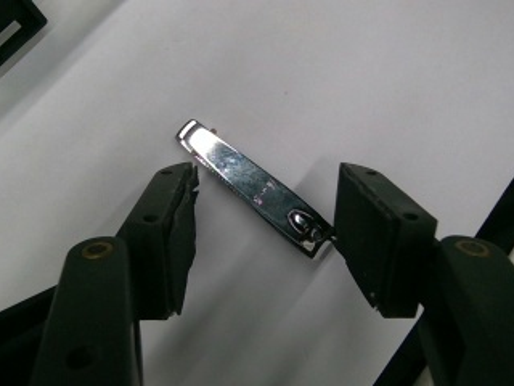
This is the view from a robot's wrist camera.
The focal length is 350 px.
**the shiny metal nail clipper how wide
(Unit: centimeters)**
around 1.1 cm

**Along whichever side is longest, how long is the shiny metal nail clipper? (Unit: centimeters)**
around 5.6 cm

